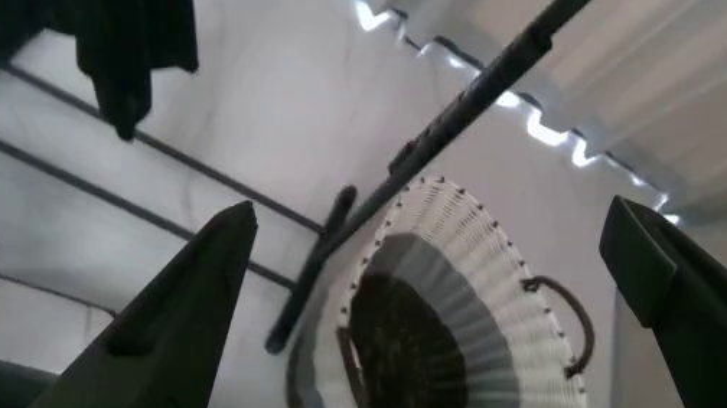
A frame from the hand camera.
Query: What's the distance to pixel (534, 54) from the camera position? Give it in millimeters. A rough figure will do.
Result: 399
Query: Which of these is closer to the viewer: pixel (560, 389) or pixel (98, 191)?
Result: pixel (560, 389)
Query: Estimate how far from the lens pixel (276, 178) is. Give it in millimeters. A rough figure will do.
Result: 1070
